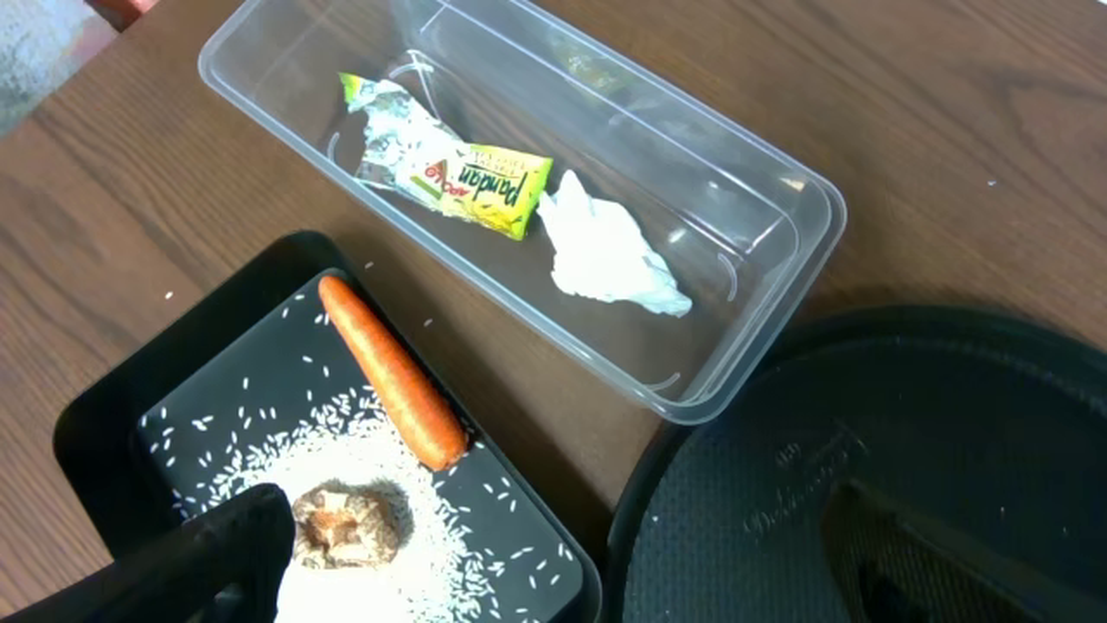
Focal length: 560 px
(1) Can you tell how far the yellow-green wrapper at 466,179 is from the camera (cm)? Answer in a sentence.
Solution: The camera sees the yellow-green wrapper at 466,179 at a depth of 34.5 cm.
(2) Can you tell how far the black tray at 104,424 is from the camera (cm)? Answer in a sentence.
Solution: The camera sees the black tray at 104,424 at a depth of 32.5 cm.
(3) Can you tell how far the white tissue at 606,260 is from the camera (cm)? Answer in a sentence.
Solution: The camera sees the white tissue at 606,260 at a depth of 31.3 cm.
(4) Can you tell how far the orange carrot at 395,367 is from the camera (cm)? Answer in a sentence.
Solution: The camera sees the orange carrot at 395,367 at a depth of 31.5 cm.
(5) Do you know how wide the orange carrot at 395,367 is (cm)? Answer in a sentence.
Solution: The span of the orange carrot at 395,367 from edge to edge is 2.6 cm.
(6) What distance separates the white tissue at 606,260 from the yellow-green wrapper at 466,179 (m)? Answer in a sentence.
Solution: The actual distance between the white tissue at 606,260 and the yellow-green wrapper at 466,179 is close to 0.104 m.
